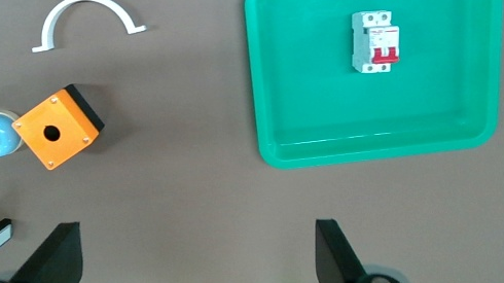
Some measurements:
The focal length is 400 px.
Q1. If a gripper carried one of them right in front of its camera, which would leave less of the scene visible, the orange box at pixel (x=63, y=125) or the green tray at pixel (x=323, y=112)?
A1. the green tray

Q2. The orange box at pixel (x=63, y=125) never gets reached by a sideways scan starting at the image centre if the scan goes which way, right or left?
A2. right

